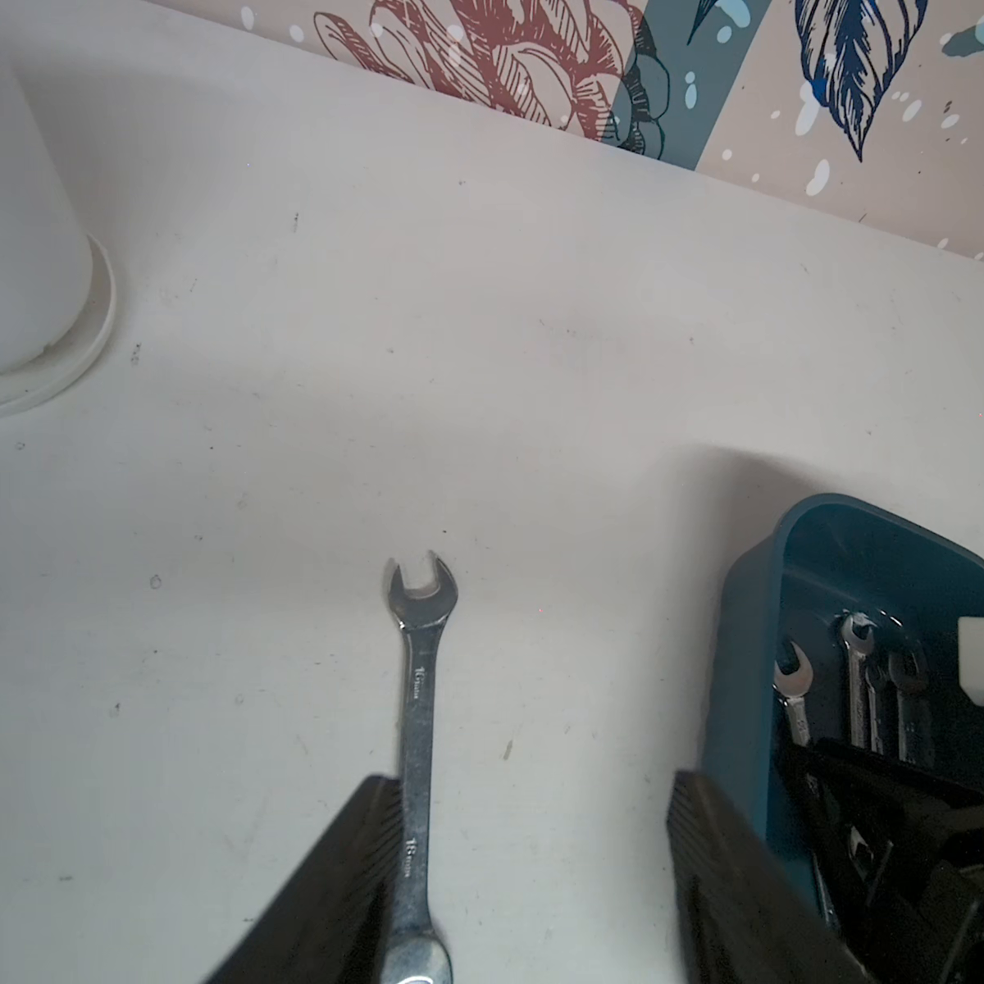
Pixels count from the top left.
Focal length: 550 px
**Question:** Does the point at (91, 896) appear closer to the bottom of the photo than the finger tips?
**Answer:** Yes.

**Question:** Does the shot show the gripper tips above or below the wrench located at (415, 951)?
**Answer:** Above.

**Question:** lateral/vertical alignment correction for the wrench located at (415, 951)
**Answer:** 4.9 centimeters to the left; 16.1 centimeters down.

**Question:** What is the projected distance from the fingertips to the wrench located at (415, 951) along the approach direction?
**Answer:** 5.1 centimeters.

